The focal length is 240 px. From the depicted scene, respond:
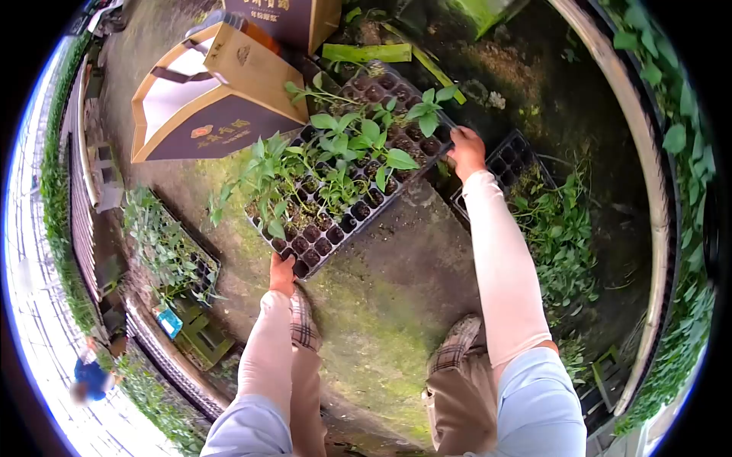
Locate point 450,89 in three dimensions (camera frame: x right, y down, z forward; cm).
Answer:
(13.9, -24.0, 31.7)

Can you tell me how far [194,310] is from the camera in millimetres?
751

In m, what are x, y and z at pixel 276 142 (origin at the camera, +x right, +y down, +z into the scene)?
(-0.180, -0.183, 0.421)

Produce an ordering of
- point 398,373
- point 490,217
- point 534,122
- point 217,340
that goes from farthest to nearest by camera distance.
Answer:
1. point 217,340
2. point 398,373
3. point 534,122
4. point 490,217

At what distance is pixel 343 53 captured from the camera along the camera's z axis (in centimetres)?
51.9

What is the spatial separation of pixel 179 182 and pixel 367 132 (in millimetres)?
767

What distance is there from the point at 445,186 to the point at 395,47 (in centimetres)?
41.6

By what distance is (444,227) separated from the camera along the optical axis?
565mm

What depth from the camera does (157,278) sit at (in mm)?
562

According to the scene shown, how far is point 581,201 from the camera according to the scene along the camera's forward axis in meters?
0.554

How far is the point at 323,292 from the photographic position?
67.0 cm

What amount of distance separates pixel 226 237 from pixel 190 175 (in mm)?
279

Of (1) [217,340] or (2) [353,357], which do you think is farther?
(1) [217,340]

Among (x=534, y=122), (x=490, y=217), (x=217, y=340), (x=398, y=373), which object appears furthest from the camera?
(x=217, y=340)

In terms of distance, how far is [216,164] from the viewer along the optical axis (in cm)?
60.7

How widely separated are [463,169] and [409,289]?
0.363m

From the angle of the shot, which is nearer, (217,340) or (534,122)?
(534,122)

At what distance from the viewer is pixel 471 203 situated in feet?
1.177

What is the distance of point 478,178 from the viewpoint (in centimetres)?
34.7

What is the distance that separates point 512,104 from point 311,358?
0.880 meters

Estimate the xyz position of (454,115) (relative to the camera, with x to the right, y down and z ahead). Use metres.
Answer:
(0.232, -0.310, 0.526)

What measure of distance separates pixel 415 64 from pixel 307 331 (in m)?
0.816

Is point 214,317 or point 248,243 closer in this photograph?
point 248,243
